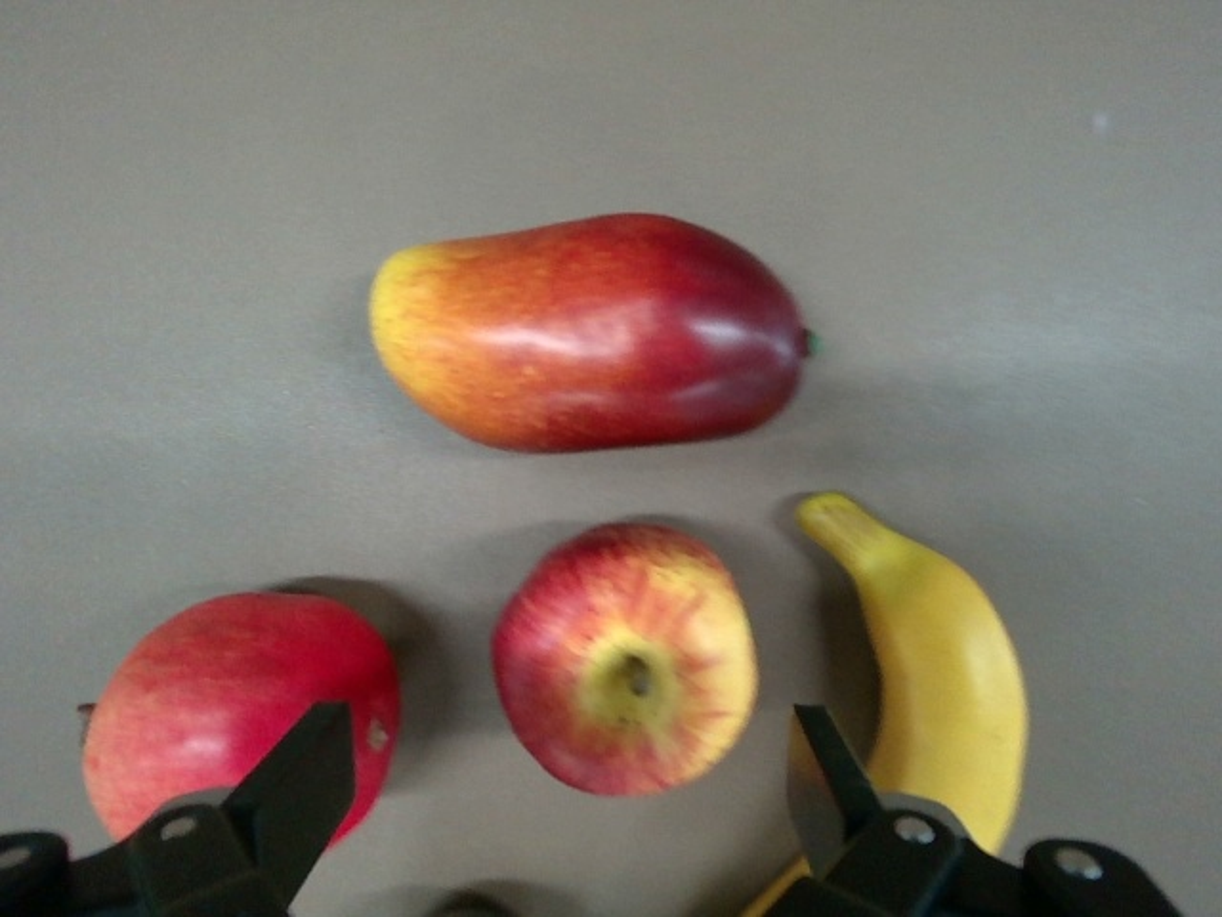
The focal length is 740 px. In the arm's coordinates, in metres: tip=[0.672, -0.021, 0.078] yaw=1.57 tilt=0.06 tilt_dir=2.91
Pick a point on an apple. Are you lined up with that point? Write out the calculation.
Apple: pixel (629, 660)
Spot straight below the gripper: (574, 715)
Gap right in the image ≈ 0.014 m
Gap up in the image ≈ 0.013 m
Image right, in the arm's axes = (cos(yaw), sin(yaw)) = (cos(1.57), sin(1.57)) = (0.001, 1.000)
Image up, in the arm's axes = (-sin(yaw), cos(yaw)) = (-1.000, 0.001)
Move = gap right · image right + gap up · image up = 0.014 · (0.001, 1.000) + 0.013 · (-1.000, 0.001) = (-0.013, 0.014) m
Target = tip + move = (0.672, -0.021) + (-0.013, 0.014) = (0.659, -0.007) m
Length of the move = √((-0.013)² + 0.014²) = 0.019 m
Lined up (within 0.02 m)? 0.019 < 0.02, so yes
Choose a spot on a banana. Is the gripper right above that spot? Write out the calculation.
Banana: pixel (940, 669)
Spot straight below the gripper: (574, 715)
Gap right in the image ≈ 0.105 m
Gap up in the image ≈ 0.000 m
Image right, in the arm's axes = (cos(yaw), sin(yaw)) = (cos(1.57), sin(1.57)) = (0.001, 1.000)
Image up, in the arm's axes = (-sin(yaw), cos(yaw)) = (-1.000, 0.001)
Move = gap right · image right + gap up · image up = 0.105 · (0.001, 1.000) + 0.000 · (-1.000, 0.001) = (0.000, 0.105) m
Target = tip + move = (0.672, -0.021) + (0.000, 0.105) = (0.672, 0.084) m
Length of the move = √(0.000² + 0.105²) = 0.105 m
Lined up (within 0.02 m)? 0.105 ≥ 0.02, so no
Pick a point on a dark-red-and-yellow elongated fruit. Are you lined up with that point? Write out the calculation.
Dark-red-and-yellow elongated fruit: pixel (594, 331)
Spot straight below the gripper: (574, 715)
Gap right in the image ≈ 0.007 m
Gap up in the image ≈ 0.095 m
Image right, in the arm's axes = (cos(yaw), sin(yaw)) = (cos(1.57), sin(1.57)) = (0.001, 1.000)
Image up, in the arm's axes = (-sin(yaw), cos(yaw)) = (-1.000, 0.001)
Move = gap right · image right + gap up · image up = 0.007 · (0.001, 1.000) + 0.095 · (-1.000, 0.001) = (-0.095, 0.007) m
Target = tip + move = (0.672, -0.021) + (-0.095, 0.007) = (0.577, -0.014) m
Length of the move = √((-0.095)² + 0.007²) = 0.095 m
Lined up (within 0.02 m)? 0.095 ≥ 0.02, so no
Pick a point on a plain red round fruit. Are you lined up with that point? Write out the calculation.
Plain red round fruit: pixel (231, 709)
Spot straight below the gripper: (574, 715)
Gap right in the image ≈ -0.083 m
Gap up in the image ≈ 0.005 m
Image right, in the arm's axes = (cos(yaw), sin(yaw)) = (cos(1.57), sin(1.57)) = (0.001, 1.000)
Image up, in the arm's axes = (-sin(yaw), cos(yaw)) = (-1.000, 0.001)
Move = gap right · image right + gap up · image up = -0.083 · (0.001, 1.000) + 0.005 · (-1.000, 0.001) = (-0.005, -0.083) m
Target = tip + move = (0.672, -0.021) + (-0.005, -0.083) = (0.667, -0.104) m
Length of the move = √((-0.005)² + (-0.083)²) = 0.083 m
Lined up (within 0.02 m)? 0.083 ≥ 0.02, so no
